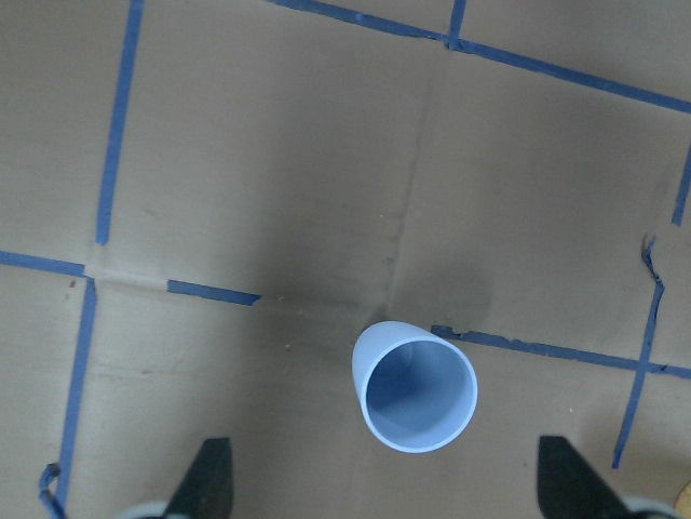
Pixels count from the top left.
The Euclidean distance from the gripper fingertips to the cup near (414, 386) is 25.8 cm.
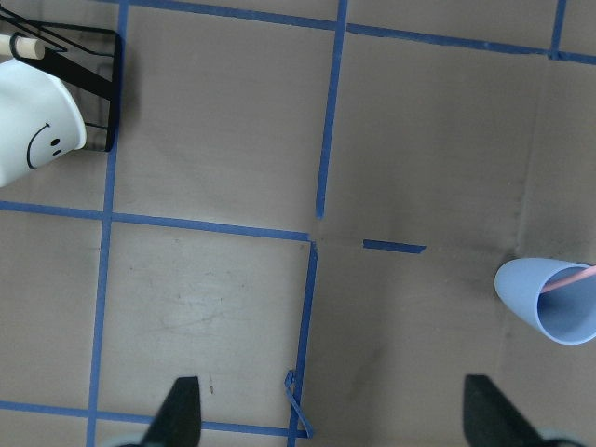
The Euclidean distance from the gripper fingertips to the cup near (550, 300) is 42.3 cm.
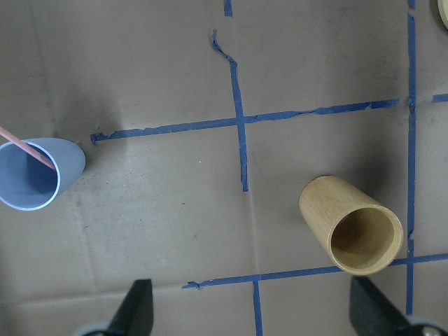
The Euclidean distance from the gripper fingertips to the cup is 35.9 cm.
